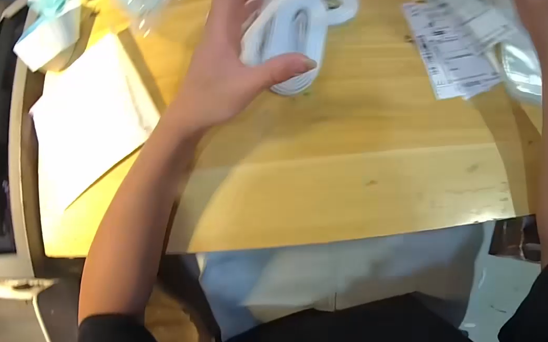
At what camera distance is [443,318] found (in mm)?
405

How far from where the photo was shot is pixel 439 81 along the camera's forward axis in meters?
0.314

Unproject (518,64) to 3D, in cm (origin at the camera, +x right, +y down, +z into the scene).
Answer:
(28.2, -13.5, 28.4)

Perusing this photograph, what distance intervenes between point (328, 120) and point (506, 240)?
0.498 metres

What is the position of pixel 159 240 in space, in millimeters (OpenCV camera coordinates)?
(-125, 72, 324)

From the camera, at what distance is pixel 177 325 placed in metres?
0.722

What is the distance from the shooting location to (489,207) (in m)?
0.297

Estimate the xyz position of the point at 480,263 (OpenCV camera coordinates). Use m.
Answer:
(0.720, 0.327, 0.930)

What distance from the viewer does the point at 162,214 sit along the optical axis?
1.026 ft

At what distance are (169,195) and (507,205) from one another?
0.370 metres

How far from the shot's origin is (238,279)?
1.503ft

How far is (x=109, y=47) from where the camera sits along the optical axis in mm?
372

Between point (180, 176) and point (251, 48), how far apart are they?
156mm

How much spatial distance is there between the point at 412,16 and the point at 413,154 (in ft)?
0.557

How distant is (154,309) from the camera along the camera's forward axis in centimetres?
73.4

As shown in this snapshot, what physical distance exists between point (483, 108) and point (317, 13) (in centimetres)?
21.5

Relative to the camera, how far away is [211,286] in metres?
0.489
